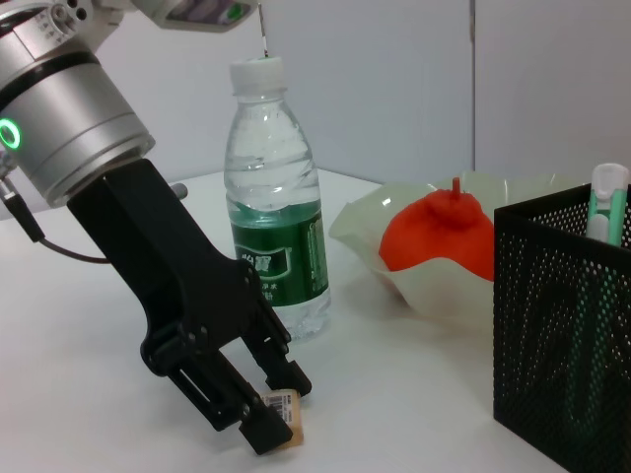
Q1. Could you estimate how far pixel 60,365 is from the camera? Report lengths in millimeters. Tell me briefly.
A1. Relative to the camera, pixel 60,365 sits at a depth of 397 millimeters.

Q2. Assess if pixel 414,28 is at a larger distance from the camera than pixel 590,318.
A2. yep

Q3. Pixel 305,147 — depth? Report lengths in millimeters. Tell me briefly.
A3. Looking through the camera, pixel 305,147 is about 370 millimeters away.

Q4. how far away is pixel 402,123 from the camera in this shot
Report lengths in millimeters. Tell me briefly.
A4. Pixel 402,123 is at a depth of 683 millimeters.

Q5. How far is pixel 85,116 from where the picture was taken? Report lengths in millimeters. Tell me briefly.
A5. Pixel 85,116 has a depth from the camera of 248 millimeters.

